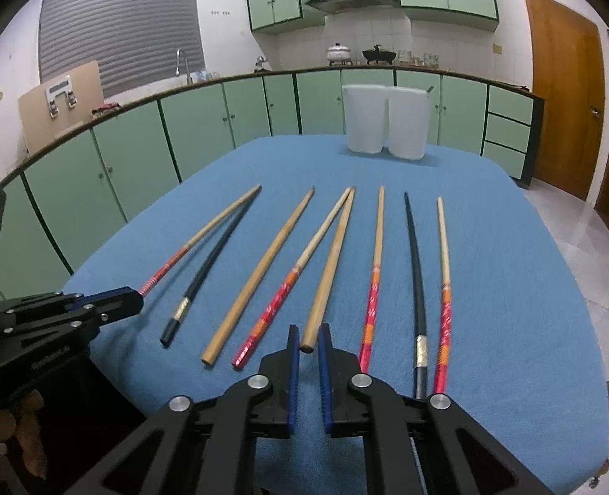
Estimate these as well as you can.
Question: I'd like the distance from the camera to the chopsticks located at (265, 266). Give it in cm.
Answer: 20.7

Question: Which of these two is further from the camera: the spot at (404, 239), the spot at (228, 325)?
Answer: spot at (404, 239)

Question: Between the chopsticks located at (265, 266) and the spot at (368, 111), what's the distance? Give it in cm.
Answer: 32.7

Question: What is the depth value of the spot at (372, 269)? Give it in cm.
Answer: 19.3

Question: Give the depth of the spot at (220, 405) relative to the camera. Give it in cm.
Answer: 6.4

Question: The spot at (309, 133) — depth? Give it in cm.
Answer: 232.8

Question: Range to the spot at (368, 111)? Give it in cm.
Answer: 37.5

